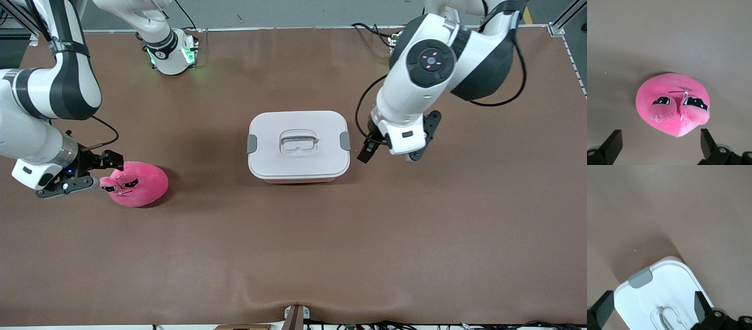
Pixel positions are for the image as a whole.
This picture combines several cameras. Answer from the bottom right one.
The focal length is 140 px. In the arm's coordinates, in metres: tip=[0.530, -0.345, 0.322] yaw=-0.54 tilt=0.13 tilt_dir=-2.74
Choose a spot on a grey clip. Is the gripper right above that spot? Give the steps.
Grey clip: at (641, 277)
Going straight down, the gripper lands at: (666, 246)
Gap right in the image ≈ -0.059 m
Gap up in the image ≈ -0.048 m
Image right, in the arm's axes = (cos(yaw), sin(yaw)) = (cos(-0.54), sin(-0.54)) = (0.858, -0.514)
Image up, in the arm's axes = (-sin(yaw), cos(yaw)) = (0.514, 0.858)
Move = gap right * image right + gap up * image up = -0.059 * (0.858, -0.514) + (-0.048) * (0.514, 0.858) = (-0.075, -0.011) m
New position = tip + move = (0.530, -0.345) + (-0.075, -0.011) = (0.455, -0.356) m
Length of the move = sqrt((-0.075)^2 + (-0.011)^2) = 0.076 m
Lined up (within 0.02 m)? 0.076 >= 0.02, so no
